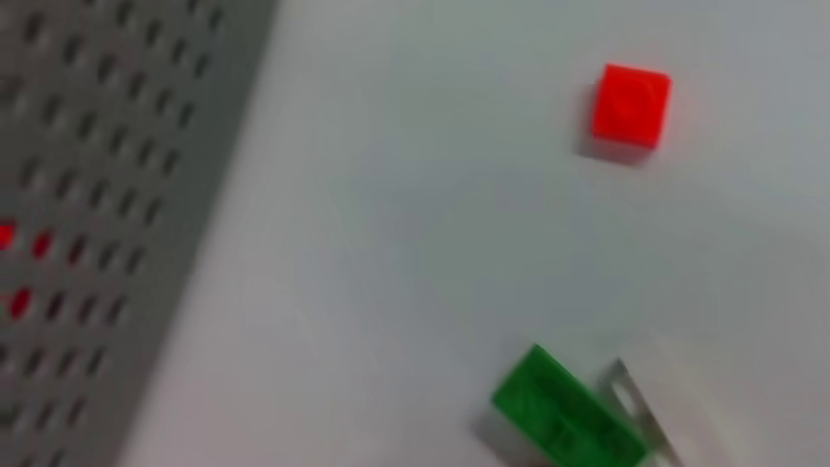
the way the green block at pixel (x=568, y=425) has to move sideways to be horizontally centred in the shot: left.
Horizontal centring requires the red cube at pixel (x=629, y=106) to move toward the left.
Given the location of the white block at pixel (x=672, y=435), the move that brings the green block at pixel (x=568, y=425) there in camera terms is 2.1 centimetres to the right, 0.0 centimetres down and 0.6 centimetres back.
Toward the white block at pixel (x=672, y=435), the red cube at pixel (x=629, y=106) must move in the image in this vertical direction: down.
